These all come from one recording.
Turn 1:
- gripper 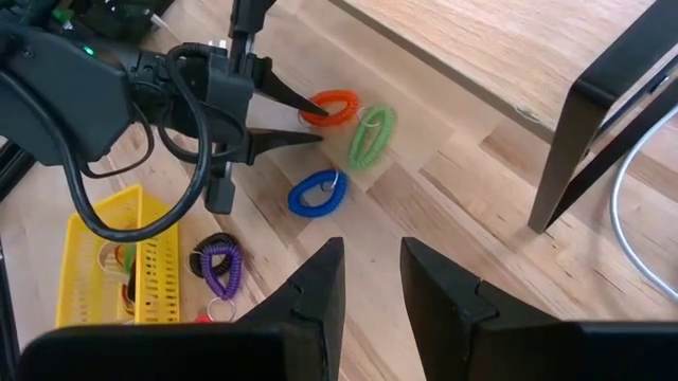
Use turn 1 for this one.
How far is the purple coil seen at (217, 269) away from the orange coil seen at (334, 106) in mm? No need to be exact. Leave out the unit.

198

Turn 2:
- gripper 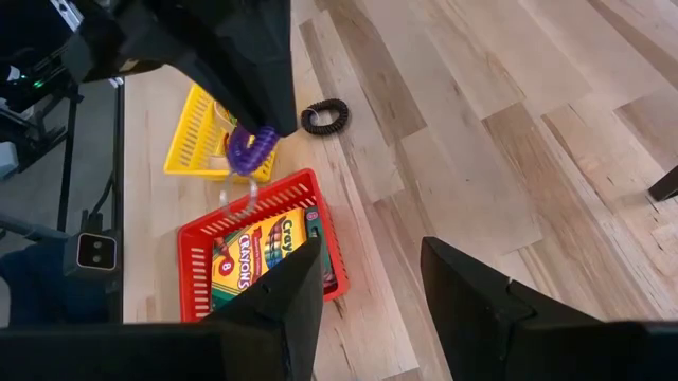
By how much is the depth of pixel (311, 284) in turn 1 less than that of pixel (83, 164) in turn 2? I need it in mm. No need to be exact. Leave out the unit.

2049

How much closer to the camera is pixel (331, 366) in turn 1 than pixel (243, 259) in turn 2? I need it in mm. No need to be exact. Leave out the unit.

240

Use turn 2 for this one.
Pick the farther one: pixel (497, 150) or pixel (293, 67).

pixel (293, 67)

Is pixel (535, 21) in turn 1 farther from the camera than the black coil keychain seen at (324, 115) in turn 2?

no

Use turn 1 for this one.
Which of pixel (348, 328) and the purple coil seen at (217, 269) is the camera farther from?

purple coil seen at (217, 269)

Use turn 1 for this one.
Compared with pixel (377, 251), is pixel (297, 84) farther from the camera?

yes

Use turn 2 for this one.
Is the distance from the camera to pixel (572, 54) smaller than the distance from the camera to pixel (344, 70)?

yes

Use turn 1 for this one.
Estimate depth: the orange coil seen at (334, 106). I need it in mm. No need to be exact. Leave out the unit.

345

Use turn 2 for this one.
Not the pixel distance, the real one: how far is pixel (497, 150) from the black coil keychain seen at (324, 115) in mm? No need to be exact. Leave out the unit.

186

